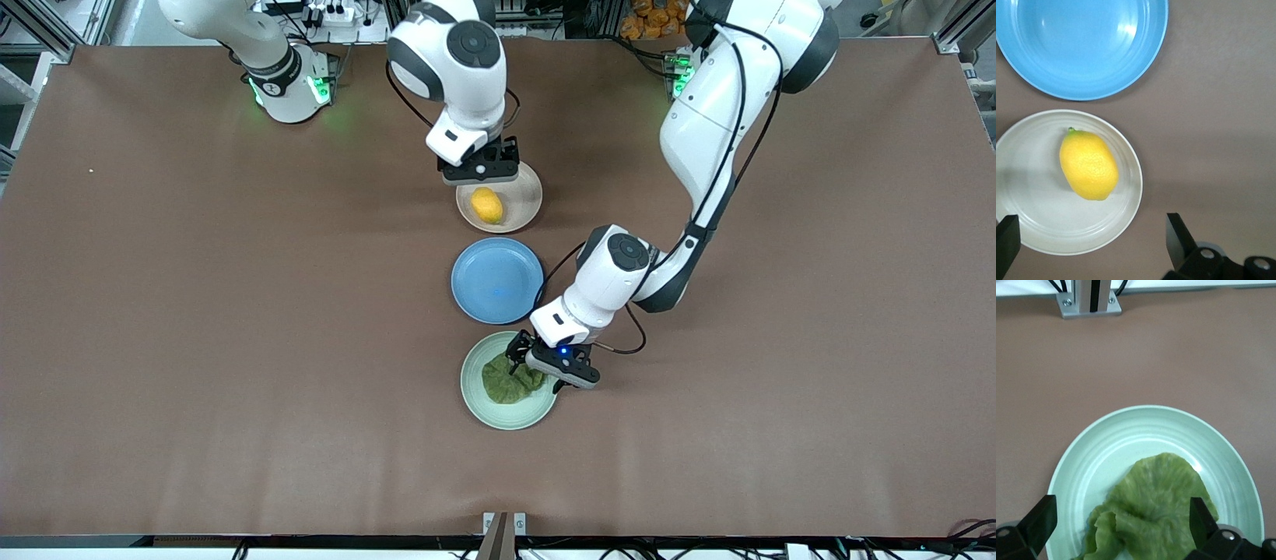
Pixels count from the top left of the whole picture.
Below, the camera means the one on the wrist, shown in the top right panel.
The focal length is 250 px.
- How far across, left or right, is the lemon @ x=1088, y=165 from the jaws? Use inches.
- left by 0.4 inches
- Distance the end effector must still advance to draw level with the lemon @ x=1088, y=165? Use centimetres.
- about 10.8 centimetres
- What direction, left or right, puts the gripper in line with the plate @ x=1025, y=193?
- left
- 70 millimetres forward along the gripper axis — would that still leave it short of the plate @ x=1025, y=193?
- yes
